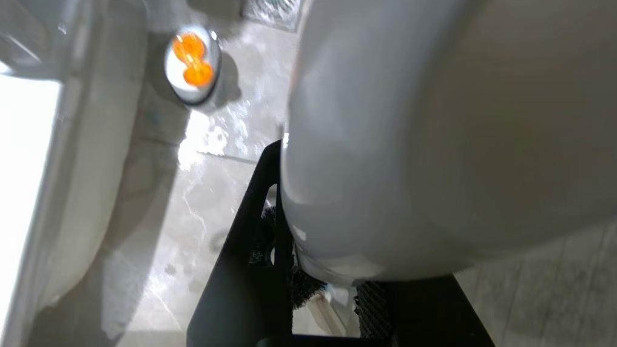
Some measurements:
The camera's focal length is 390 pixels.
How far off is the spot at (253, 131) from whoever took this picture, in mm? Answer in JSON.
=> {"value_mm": 699}
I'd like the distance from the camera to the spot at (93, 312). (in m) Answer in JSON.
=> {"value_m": 0.648}
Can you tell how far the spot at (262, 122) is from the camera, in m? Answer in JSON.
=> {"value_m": 0.702}
